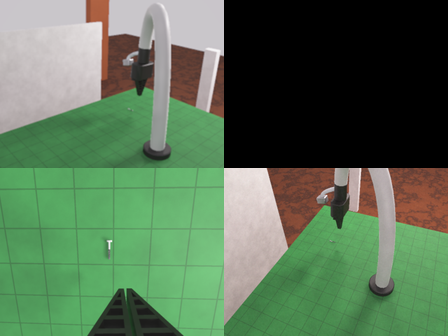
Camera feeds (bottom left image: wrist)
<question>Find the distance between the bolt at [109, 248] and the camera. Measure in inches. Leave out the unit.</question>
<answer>7.4</answer>
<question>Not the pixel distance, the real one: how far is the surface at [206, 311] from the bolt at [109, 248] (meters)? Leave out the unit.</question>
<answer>0.176</answer>
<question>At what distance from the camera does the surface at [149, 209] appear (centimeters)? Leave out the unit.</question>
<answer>17.9</answer>
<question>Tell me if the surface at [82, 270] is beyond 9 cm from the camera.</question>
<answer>yes</answer>
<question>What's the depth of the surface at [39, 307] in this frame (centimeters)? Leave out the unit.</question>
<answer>21.7</answer>
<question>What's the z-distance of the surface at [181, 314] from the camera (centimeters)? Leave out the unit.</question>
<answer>21.0</answer>
